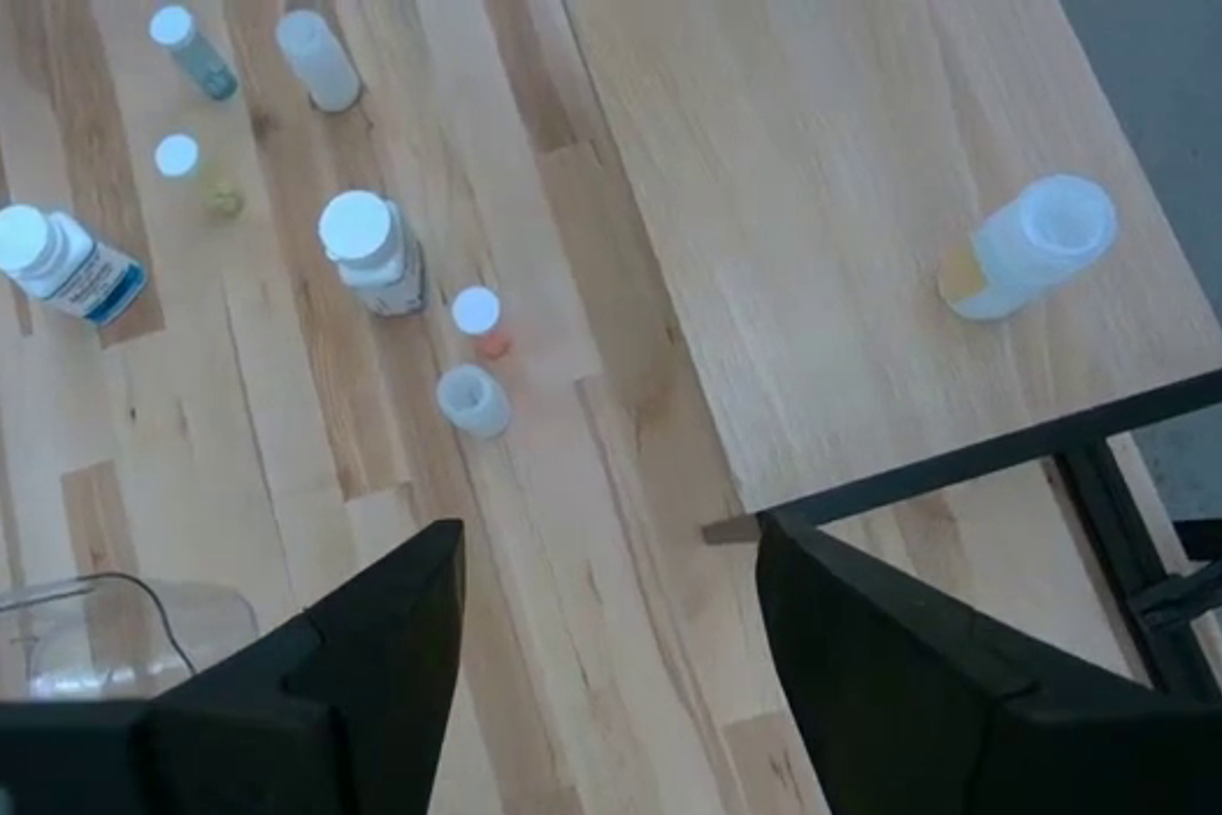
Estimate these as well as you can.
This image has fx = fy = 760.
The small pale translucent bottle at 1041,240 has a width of 3.3 cm.
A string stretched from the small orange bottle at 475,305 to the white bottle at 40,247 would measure 24.5 cm.
